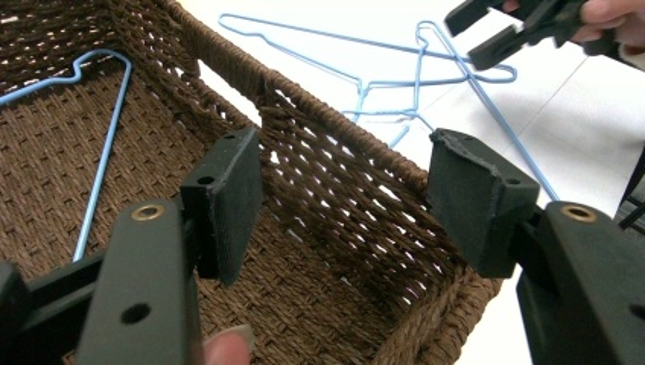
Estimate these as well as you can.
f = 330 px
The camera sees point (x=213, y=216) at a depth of 77 mm.
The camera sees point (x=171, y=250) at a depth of 63 mm.
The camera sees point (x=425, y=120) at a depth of 351 mm.
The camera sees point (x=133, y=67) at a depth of 334 mm.
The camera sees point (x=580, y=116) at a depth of 391 mm.
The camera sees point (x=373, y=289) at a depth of 218 mm.
